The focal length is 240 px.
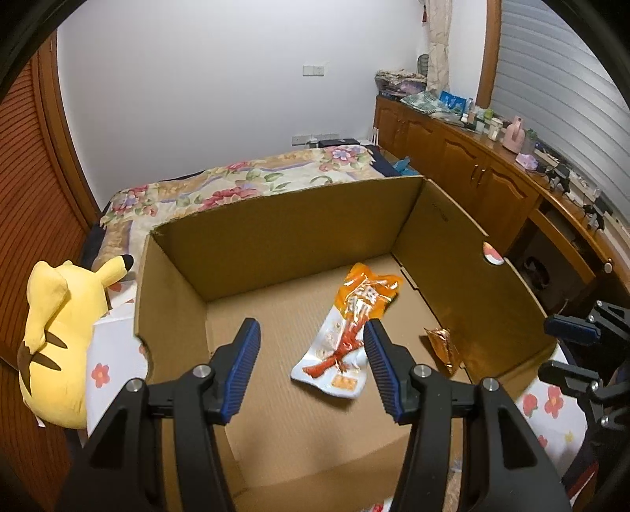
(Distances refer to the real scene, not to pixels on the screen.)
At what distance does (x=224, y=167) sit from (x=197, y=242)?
3.392ft

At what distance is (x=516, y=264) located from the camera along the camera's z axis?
46.75 inches

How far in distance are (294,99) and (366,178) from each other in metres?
1.07

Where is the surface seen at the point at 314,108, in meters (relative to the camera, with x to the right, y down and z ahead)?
(0.010, -1.235, 1.673)

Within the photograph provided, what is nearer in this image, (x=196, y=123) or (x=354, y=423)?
(x=354, y=423)

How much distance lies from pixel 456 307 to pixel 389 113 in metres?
1.97

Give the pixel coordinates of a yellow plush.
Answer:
(55, 335)

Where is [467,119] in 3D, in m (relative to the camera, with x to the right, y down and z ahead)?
(1.058, -0.972, 1.194)

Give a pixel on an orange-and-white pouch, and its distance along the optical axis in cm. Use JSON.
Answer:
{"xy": [351, 335], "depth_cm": 23.1}

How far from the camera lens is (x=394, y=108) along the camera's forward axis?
157.2cm

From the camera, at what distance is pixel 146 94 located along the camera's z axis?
1.08 m

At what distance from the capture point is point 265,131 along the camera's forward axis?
1702mm

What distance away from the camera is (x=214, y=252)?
0.23 m

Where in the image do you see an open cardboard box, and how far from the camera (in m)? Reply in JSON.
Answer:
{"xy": [276, 244], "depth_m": 0.253}

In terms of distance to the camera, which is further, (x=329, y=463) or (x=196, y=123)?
(x=196, y=123)

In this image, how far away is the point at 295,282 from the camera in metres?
0.30

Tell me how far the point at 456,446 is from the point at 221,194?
1063mm

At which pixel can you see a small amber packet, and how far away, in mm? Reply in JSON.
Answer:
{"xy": [443, 347], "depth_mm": 232}

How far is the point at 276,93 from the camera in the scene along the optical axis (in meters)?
1.48

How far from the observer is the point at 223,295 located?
10.96 inches

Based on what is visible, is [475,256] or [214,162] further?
[214,162]
